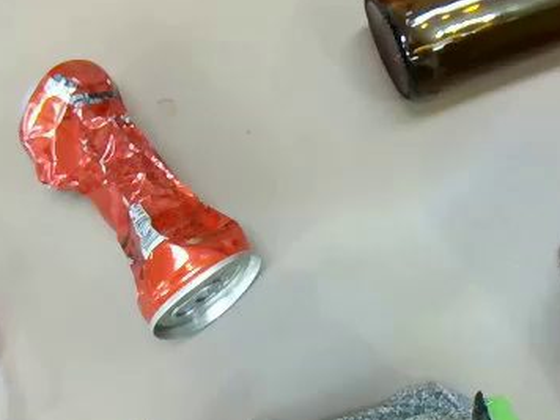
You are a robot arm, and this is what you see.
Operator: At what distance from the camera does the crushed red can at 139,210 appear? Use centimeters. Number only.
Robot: 21.5
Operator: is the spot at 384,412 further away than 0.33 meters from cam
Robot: no
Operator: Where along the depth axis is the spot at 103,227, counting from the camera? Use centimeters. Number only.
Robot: 26.7
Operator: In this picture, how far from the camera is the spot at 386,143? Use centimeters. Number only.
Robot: 25.1
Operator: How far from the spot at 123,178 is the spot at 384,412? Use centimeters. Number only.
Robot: 13.9
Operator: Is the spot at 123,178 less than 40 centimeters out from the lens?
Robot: yes
